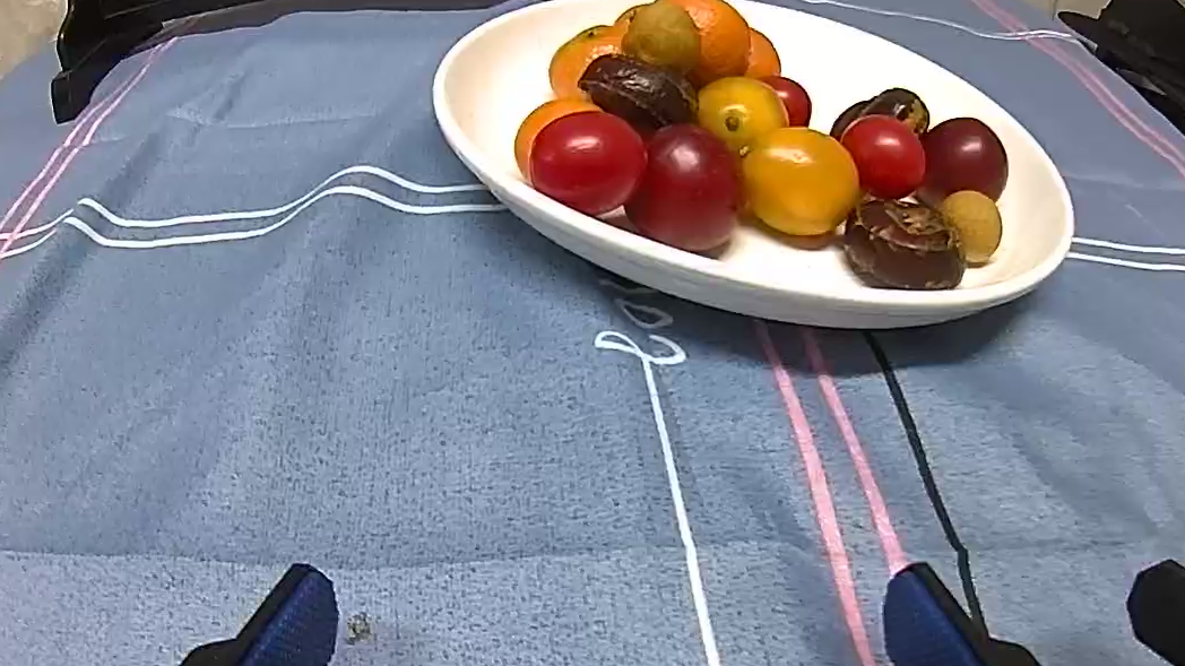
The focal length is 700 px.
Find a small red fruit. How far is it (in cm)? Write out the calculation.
Location: (584, 156)
Opposite edges: (537, 135), (638, 182)
Span in pixels = √((638 - 537)² + (182 - 135)²) = 111 px
Actual span ≈ 3.1 cm
Depth = focal length × actual span / span in pixels = 700 × 3.1 / 111 = 19.5 cm
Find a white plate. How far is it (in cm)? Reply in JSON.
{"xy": [495, 74], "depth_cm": 26.9}
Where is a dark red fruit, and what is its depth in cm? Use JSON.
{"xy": [891, 156], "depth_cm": 21.1}
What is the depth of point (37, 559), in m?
0.128
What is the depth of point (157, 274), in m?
0.203
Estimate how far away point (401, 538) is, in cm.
15.1
